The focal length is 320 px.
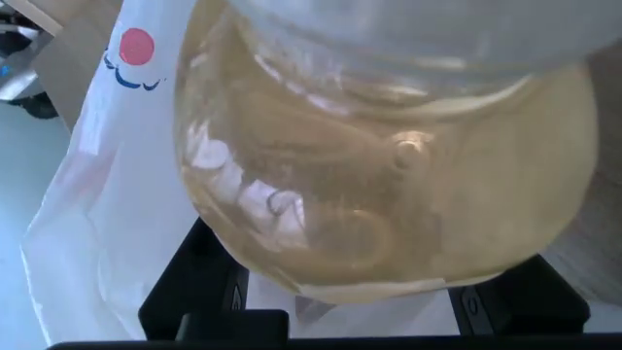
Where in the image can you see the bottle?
[389,165]

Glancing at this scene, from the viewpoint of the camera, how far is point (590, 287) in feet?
0.59

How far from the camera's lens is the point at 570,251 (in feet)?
0.62

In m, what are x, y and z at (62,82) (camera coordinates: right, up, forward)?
(-0.314, 0.117, 0.401)

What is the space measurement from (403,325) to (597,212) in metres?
0.14

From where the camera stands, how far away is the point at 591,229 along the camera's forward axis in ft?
0.63

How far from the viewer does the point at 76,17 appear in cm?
44.4

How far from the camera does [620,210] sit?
7.51 inches

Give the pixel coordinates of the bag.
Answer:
(107, 194)

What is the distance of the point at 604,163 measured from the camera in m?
0.20

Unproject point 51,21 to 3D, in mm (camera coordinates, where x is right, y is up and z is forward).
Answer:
(-356, 210, 436)

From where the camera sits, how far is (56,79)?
1.338 feet

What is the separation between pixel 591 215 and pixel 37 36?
5.876 feet

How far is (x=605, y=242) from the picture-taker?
187 mm

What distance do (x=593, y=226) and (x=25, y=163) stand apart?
1892 mm
